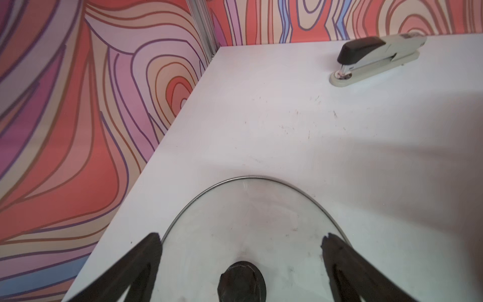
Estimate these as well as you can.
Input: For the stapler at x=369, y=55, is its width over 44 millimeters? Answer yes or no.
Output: yes
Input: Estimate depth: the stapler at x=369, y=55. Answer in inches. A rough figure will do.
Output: The camera is 11 inches from the stapler at x=369, y=55.
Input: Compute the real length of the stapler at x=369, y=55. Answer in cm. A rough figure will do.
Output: I'd guess 14 centimeters.
